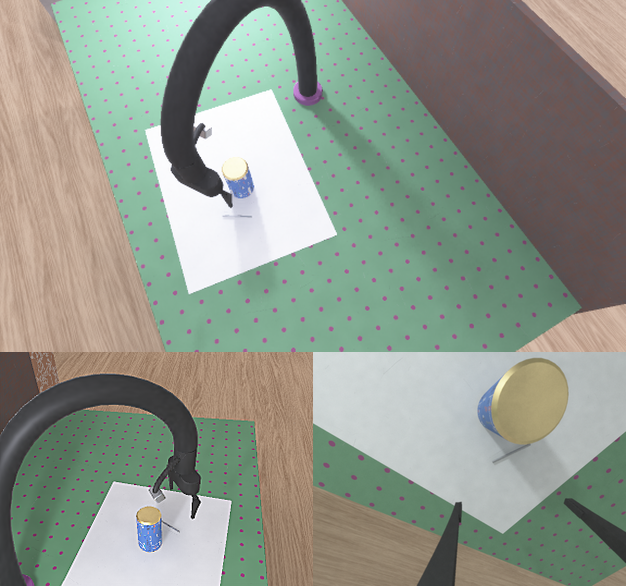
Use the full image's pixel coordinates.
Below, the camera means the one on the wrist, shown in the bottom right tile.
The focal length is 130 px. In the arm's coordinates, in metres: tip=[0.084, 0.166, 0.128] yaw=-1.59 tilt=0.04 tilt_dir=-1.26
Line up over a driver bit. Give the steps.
Driver bit: at (511, 453)
Going straight down, the gripper lands at: (489, 461)
Error right in the image ≈ 0.041 m
Error up in the image ≈ 0.018 m
Image right, in the arm's axes = (cos(yaw), sin(yaw)) = (cos(-1.59), sin(-1.59)) = (-0.019, -1.000)
Image up, in the arm's axes = (-sin(yaw), cos(yaw)) = (1.000, -0.019)
Move = error right · image right + error up · image up = 0.041 · (-0.019, -1.000) + 0.018 · (1.000, -0.019) = (0.017, -0.041) m
Target = tip + move = (0.084, 0.166) + (0.017, -0.041) = (0.101, 0.125) m
Distance to move = √(0.017² + (-0.041)²) = 0.044 m
Lined up to begin with (within 0.02 m)? 0.044 ≥ 0.02, so no
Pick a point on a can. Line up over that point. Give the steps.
Can: at (525, 402)
Going straight down, the gripper lands at: (489, 461)
Error right in the image ≈ 0.002 m
Error up in the image ≈ 0.096 m
Image right, in the arm's axes = (cos(yaw), sin(yaw)) = (cos(-1.59), sin(-1.59)) = (-0.019, -1.000)
Image up, in the arm's axes = (-sin(yaw), cos(yaw)) = (1.000, -0.019)
Move = error right · image right + error up · image up = 0.002 · (-0.019, -1.000) + 0.096 · (1.000, -0.019) = (0.096, -0.004) m
Target = tip + move = (0.084, 0.166) + (0.096, -0.004) = (0.180, 0.162) m
Distance to move = √(0.096² + (-0.004)²) = 0.096 m
Lined up to begin with (within 0.02 m)? 0.096 ≥ 0.02, so no
